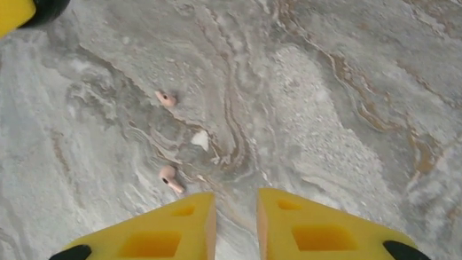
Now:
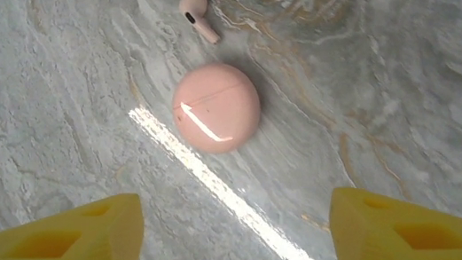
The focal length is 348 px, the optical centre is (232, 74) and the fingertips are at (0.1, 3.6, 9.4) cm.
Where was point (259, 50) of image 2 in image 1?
[207, 192]
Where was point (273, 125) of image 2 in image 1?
[221, 238]
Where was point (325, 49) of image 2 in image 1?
[241, 183]
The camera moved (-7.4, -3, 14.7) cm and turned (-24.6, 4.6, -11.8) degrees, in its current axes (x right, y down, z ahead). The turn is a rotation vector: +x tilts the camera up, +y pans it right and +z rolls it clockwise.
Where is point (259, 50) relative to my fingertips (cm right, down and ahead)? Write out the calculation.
Same point in image 1: (207, 192)
Lens distortion: small
With the camera's turn undone = (207, 192) rotated by (24.6, -4.6, 11.8) degrees = (173, 29)
Disparity in x = 173 − 259 = -86 px
Pixels from centre = 173 − 232 = -59 px
Depth = (focal length × move right − pixels from centre × move ahead) / disparity = (348 × (-7.4) − (-59) × 14.7) / (-86) = (-2575.2 − (-867.3)) / (-86) = -1707.9 / (-86) = 19.9 cm
Right of the camera = (x − centre x) × depth / focal length = (259 − 232) × 19.9 / 348 = 1.5 cm
Down from the camera = (y − centre y) × depth / focal length = (50 − 74) × 19.9 / 348 = -1.4 cm
Offset = (right, down, depth) − fingertips = (1.5, -1.4, 19.9) − (0.1, 3.6, 9.4) = (1.4, -5.0, 10.5) cm
Would closing now pinch that exact spot? no
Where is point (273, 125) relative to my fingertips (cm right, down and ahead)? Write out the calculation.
Same point in image 1: (221, 238)
Lens distortion: small
With the camera's turn undone = (221, 238) rotated by (24.6, -4.6, 11.8) degrees = (179, 72)
Disparity in x = 179 − 273 = -94 px
Pixels from centre = 179 − 232 = -53 px
Depth = (focal length × move right − pixels from centre × move ahead) / disparity = (348 × (-7.4) − (-53) × 14.7) / (-94) = (-2575.2 − (-779.1)) / (-94) = -1796.1 / (-94) = 19.1 cm
Right of the camera = (x − centre x) × depth / focal length = (273 − 232) × 19.1 / 348 = 2.3 cm
Down from the camera = (y − centre y) × depth / focal length = (125 − 74) × 19.1 / 348 = 2.8 cm
Offset = (right, down, depth) − fingertips = (2.3, 2.8, 19.1) − (0.1, 3.6, 9.4) = (2.2, -0.8, 9.7) cm
Would closing now pinch that exact spot? no
